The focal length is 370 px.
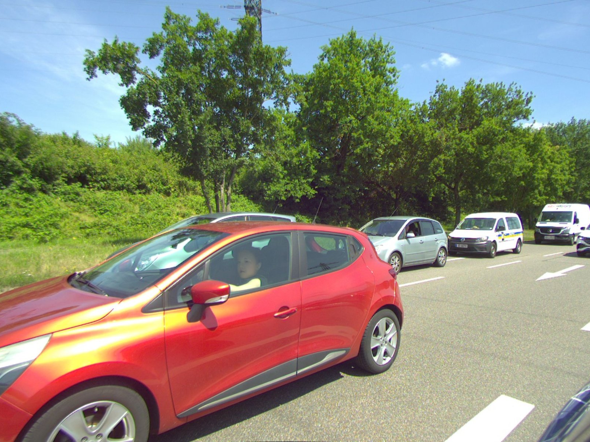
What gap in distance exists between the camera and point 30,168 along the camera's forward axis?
55.0 ft

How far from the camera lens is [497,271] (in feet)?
34.6

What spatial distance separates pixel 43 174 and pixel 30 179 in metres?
0.81

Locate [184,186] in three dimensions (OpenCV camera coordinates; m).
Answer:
(-7.32, -2.17, 24.02)

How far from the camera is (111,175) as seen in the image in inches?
801

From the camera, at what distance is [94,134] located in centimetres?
2357

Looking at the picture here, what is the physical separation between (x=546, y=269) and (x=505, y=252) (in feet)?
18.9

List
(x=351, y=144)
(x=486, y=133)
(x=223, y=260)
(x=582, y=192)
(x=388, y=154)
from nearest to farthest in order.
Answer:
(x=223, y=260) → (x=486, y=133) → (x=388, y=154) → (x=351, y=144) → (x=582, y=192)

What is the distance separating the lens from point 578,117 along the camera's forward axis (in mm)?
45306

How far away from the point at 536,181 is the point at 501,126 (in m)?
12.3

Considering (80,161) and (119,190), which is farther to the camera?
(119,190)

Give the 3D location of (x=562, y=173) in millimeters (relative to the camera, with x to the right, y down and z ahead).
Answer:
(27264, -4671, 37786)

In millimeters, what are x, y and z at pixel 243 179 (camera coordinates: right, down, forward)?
(-3836, -2953, 27227)

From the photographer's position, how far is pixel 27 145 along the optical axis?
1674cm

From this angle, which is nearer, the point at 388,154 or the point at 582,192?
the point at 388,154

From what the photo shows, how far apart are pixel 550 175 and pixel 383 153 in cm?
1719

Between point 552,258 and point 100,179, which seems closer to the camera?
point 552,258

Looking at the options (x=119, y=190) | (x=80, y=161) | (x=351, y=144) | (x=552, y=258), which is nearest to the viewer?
(x=552, y=258)

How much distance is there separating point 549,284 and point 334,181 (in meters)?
20.6

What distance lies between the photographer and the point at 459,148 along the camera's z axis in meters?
22.4

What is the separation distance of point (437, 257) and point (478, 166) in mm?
17285

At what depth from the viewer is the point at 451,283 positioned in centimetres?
853

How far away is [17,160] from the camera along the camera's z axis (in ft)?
53.2
